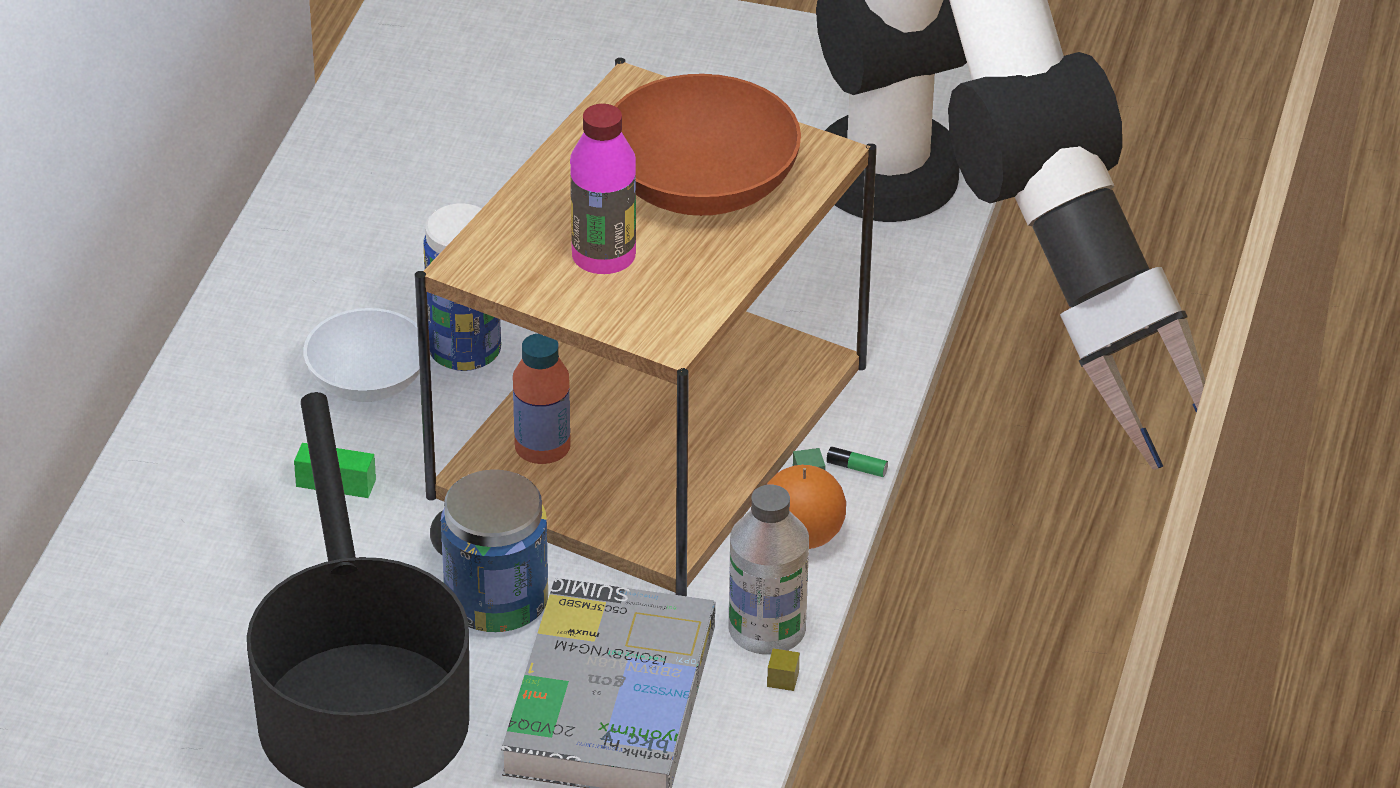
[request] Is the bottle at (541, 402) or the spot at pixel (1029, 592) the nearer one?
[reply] The bottle at (541, 402)
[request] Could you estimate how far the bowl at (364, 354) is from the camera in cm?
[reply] Approximately 346 centimetres
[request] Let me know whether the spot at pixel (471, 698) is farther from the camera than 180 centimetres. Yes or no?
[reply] Yes
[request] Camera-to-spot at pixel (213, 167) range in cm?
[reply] Approximately 383 centimetres
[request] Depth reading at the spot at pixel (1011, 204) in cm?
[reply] Approximately 497 centimetres
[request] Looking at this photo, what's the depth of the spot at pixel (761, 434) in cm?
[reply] Approximately 337 centimetres
